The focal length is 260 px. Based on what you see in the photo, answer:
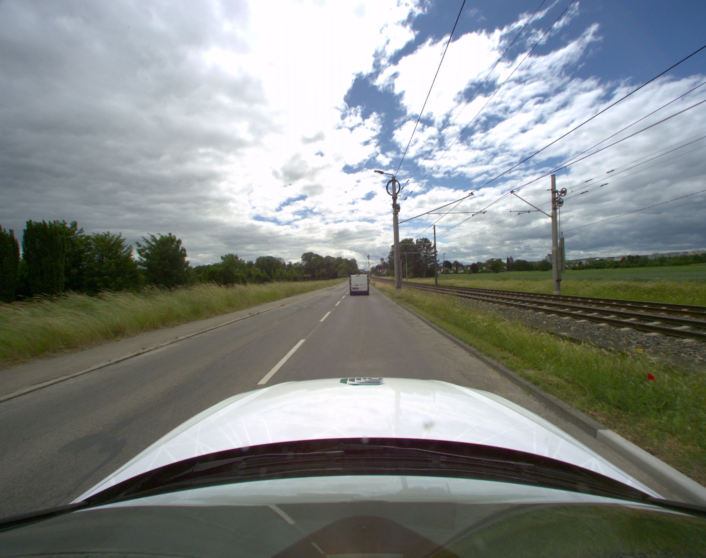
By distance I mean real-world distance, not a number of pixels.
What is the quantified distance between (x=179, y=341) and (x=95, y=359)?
73.9 inches

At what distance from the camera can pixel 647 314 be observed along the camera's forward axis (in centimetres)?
882

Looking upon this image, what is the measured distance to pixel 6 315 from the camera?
23.6ft

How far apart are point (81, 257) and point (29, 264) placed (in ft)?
6.06

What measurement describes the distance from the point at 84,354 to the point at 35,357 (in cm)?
77

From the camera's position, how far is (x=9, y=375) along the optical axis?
4.81 metres

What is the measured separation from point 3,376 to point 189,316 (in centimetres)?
643

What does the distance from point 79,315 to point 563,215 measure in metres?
25.2

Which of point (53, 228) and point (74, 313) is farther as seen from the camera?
point (53, 228)

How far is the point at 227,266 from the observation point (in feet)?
91.4

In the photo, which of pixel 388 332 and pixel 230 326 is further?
pixel 230 326

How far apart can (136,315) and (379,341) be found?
8396 millimetres

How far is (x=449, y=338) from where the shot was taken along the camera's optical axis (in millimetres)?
6492

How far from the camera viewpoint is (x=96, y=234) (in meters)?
15.1

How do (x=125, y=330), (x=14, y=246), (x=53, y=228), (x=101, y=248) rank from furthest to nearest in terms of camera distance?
1. (x=101, y=248)
2. (x=53, y=228)
3. (x=14, y=246)
4. (x=125, y=330)

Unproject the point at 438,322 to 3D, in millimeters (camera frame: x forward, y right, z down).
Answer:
(8220, 2497, 1380)

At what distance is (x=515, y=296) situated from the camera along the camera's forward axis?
1798 centimetres

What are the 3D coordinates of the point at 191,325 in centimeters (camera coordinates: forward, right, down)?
(1014, -640, 182)

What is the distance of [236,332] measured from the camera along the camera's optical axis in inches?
337

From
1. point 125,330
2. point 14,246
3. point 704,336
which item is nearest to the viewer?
point 704,336

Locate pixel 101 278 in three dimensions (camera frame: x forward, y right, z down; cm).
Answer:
(1481, -1439, 4)

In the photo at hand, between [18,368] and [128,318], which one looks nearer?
[18,368]

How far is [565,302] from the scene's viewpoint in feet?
44.1
